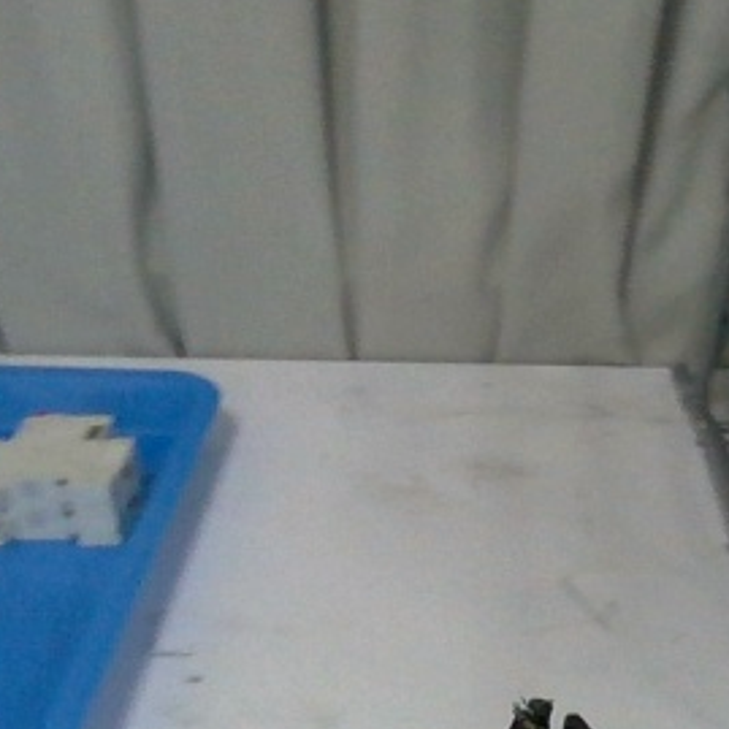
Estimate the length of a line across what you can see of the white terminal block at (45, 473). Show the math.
Real span ≈ 6.1 cm
Edges: (44, 415), (47, 537)
Apparent span = √((47 - 44)² + (537 - 415)²) = 122 px
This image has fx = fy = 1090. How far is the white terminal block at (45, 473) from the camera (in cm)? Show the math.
Depth = focal length · real span / apparent span = 1090 · 6.1 / 122 = 54.5 cm
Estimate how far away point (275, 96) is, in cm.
57.1
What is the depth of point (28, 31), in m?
0.55
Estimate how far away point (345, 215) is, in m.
0.62
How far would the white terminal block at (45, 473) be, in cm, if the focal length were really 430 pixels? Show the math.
Depth = focal length · real span / apparent span = 430 · 6.1 / 122 = 21.5 cm
